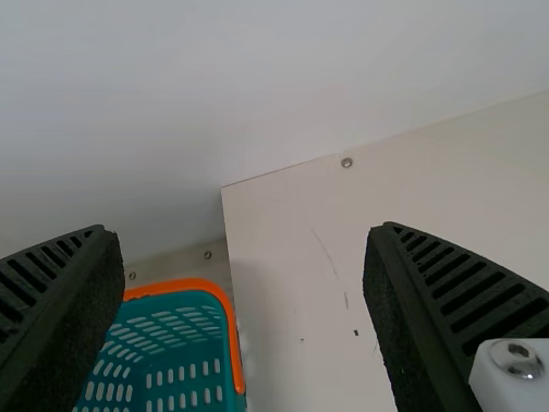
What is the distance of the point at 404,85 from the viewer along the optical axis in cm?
47.2

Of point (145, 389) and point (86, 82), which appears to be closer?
point (86, 82)

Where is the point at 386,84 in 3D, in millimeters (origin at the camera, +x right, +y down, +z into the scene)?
(123, -134, 467)

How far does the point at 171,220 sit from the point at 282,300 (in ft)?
0.74

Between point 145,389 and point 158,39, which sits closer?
point 158,39

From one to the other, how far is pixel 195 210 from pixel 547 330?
55.8 cm

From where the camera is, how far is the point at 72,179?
1.685 ft

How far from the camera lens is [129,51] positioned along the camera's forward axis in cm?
38.7

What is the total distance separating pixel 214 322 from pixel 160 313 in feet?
0.22

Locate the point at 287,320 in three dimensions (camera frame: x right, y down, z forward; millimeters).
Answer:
(14, 127, 473)

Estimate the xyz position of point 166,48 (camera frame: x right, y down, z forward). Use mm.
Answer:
(-100, -146, 389)

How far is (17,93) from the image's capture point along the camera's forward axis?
40.2 cm

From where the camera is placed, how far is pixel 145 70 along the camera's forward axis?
405 millimetres

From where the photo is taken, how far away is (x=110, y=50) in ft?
1.25

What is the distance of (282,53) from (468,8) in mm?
184

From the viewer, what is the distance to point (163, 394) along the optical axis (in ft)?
1.88

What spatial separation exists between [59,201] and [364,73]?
1.337 feet

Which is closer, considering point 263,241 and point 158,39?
point 158,39

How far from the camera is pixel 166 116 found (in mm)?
456

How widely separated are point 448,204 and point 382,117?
0.418 ft

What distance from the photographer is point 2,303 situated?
3.29 inches
